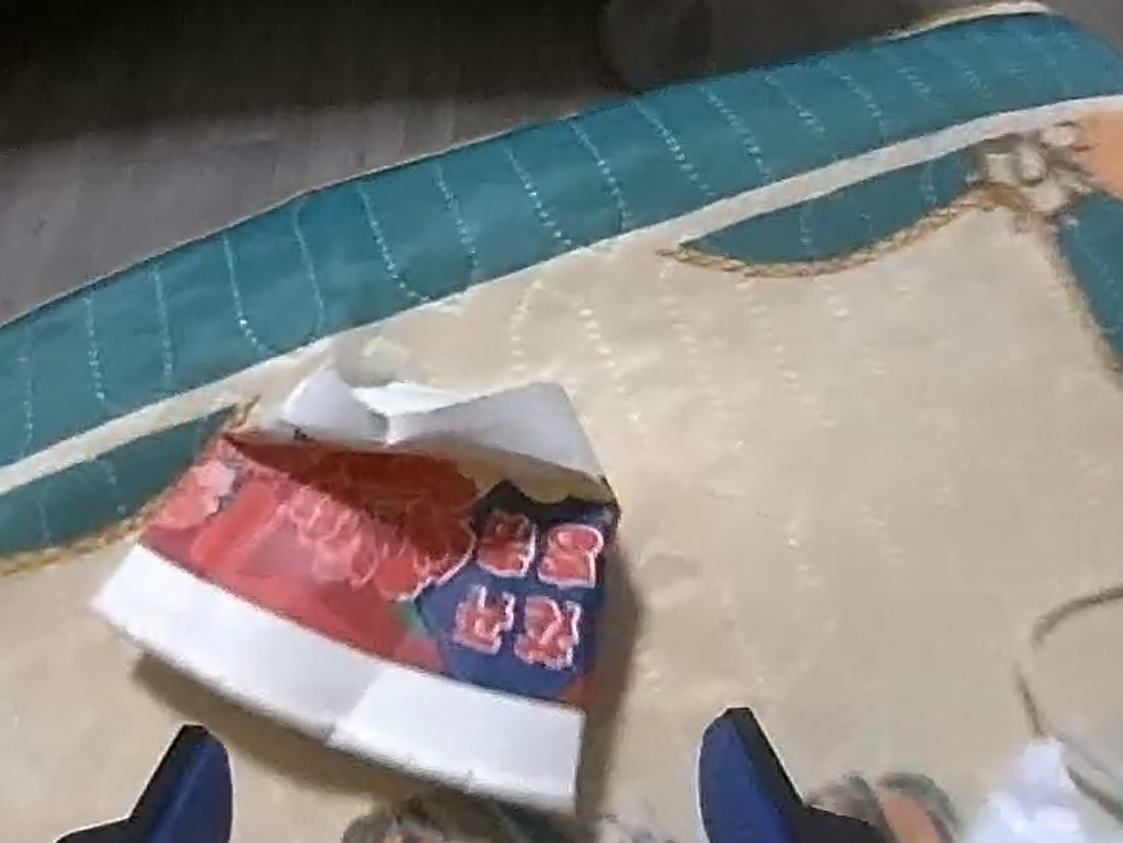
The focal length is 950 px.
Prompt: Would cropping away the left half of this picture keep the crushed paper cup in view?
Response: No.

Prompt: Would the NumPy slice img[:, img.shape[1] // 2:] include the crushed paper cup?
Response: No.

